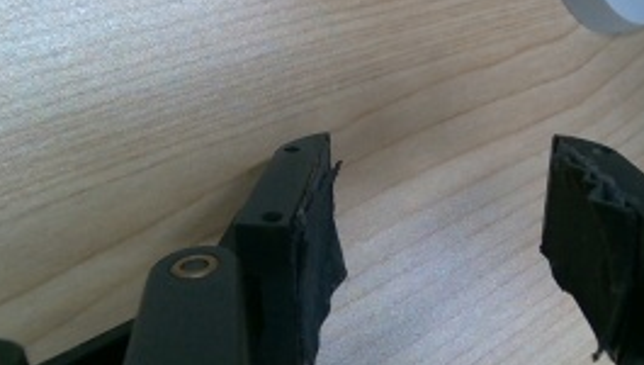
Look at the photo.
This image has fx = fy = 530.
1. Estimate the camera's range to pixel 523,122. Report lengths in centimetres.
~13.2 cm
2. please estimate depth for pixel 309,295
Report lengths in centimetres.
~8.0 cm
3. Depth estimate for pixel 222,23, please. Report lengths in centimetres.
~10.5 cm
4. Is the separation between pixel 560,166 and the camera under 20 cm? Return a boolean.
true
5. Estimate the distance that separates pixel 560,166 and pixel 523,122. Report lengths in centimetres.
~4.5 cm
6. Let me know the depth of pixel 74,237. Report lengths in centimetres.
~10.0 cm
